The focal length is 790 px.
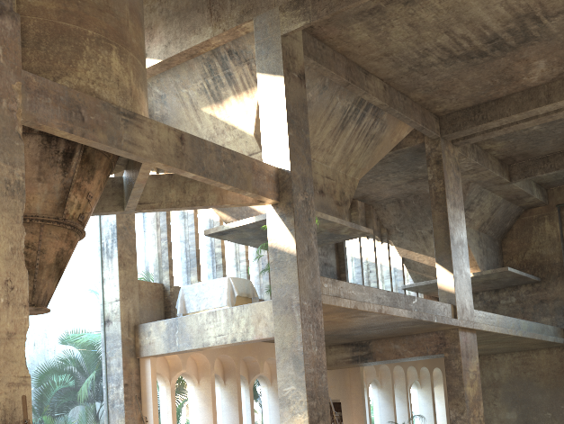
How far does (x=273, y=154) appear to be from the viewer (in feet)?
48.8

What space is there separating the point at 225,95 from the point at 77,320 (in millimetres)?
45499

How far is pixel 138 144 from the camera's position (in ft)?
38.8

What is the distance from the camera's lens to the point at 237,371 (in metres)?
18.8

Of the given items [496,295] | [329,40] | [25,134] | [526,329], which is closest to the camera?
[25,134]

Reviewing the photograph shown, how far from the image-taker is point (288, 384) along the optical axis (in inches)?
541

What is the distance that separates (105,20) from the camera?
1197cm

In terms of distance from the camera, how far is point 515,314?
28.3 meters

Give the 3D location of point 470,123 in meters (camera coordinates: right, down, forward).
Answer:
(4.72, -2.15, 20.75)

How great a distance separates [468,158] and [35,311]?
14502 mm

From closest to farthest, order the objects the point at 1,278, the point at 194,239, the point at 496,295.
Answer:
the point at 1,278
the point at 194,239
the point at 496,295

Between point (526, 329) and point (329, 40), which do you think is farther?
point (526, 329)

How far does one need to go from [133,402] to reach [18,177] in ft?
28.4

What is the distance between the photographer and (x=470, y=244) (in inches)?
1053

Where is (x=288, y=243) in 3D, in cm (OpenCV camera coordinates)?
(11, 57, 1431)

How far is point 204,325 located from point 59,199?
194 inches

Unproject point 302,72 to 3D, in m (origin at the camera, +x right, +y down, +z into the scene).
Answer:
(0.38, -2.59, 15.63)

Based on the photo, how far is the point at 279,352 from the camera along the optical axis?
13982 millimetres

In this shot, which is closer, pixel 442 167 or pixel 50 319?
pixel 442 167

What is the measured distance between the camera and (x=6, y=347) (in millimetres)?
8093

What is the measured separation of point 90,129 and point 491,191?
1792 centimetres

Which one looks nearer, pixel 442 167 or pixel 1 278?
pixel 1 278

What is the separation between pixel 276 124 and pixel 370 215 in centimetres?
1219
